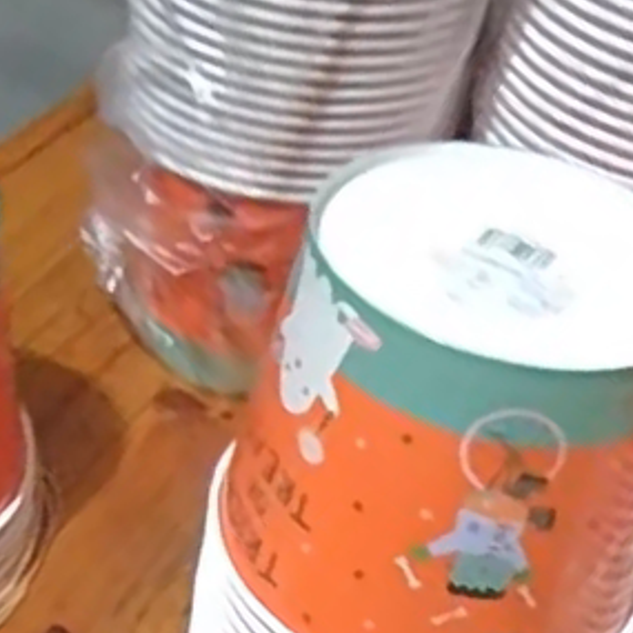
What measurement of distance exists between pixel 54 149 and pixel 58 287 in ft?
0.516

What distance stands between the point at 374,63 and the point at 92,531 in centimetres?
25.1

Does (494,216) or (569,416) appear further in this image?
(494,216)

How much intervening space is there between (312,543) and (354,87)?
0.770 ft

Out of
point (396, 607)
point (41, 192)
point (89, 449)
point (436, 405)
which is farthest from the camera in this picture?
point (41, 192)

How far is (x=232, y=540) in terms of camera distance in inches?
18.26

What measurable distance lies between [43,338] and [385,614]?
33.7 cm

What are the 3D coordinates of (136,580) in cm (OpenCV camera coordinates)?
(-8.2, 12.1, 56.6)

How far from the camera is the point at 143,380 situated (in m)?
0.683

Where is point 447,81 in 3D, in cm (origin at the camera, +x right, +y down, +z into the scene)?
(5.7, -10.5, 58.0)

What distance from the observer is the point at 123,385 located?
0.679 m

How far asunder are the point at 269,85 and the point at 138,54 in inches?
2.71

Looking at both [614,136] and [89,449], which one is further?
[89,449]

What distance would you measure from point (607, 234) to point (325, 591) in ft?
0.511

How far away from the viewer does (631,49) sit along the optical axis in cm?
54.7

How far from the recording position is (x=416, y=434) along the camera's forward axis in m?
0.386

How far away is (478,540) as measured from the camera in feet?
1.308

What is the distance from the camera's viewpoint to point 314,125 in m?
0.583

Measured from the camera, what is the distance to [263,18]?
55.2cm

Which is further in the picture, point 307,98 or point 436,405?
point 307,98

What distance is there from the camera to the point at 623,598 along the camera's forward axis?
459 millimetres

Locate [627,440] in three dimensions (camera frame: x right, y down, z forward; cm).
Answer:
(9.4, 3.8, 39.4)

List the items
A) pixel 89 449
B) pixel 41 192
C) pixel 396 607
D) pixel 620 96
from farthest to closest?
pixel 41 192
pixel 89 449
pixel 620 96
pixel 396 607
